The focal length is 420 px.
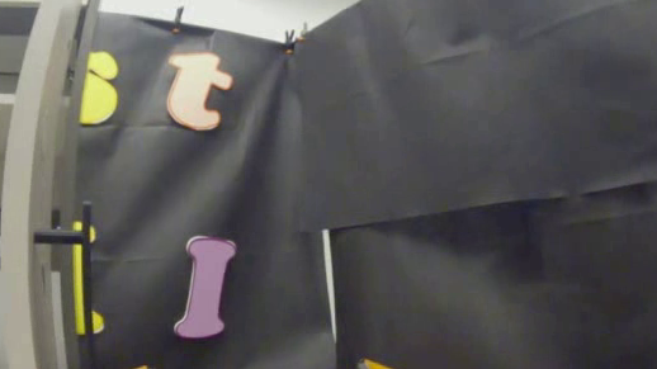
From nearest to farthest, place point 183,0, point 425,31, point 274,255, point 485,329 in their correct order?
1. point 485,329
2. point 425,31
3. point 274,255
4. point 183,0

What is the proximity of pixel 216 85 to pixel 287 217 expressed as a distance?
1.525 feet

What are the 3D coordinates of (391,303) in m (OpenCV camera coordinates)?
(0.147, 0.294, 0.853)

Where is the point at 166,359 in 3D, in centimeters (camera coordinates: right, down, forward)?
(-38.2, 49.1, 84.4)

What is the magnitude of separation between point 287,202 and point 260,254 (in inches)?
6.99

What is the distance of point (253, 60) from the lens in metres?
1.164

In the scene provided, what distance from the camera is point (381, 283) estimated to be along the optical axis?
2.889 ft

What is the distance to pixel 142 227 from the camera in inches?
34.41

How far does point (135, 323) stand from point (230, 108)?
698mm

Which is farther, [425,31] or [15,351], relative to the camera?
[425,31]

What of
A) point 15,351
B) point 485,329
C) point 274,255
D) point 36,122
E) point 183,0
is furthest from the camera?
point 183,0

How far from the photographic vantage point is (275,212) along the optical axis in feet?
3.545

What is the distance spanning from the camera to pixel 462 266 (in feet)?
2.550

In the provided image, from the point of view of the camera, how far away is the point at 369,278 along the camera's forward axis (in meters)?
0.904

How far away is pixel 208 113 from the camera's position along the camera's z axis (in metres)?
1.036

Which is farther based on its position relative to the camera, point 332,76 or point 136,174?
point 332,76

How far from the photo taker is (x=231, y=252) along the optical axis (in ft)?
3.256

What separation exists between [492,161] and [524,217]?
0.131 metres

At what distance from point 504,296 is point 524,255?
0.314 feet

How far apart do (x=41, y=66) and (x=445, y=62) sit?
79.7 cm

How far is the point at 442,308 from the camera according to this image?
77.4 cm

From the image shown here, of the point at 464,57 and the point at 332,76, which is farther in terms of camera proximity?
the point at 332,76

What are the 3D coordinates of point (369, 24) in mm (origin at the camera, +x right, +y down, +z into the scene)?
(127, -481, 1001)
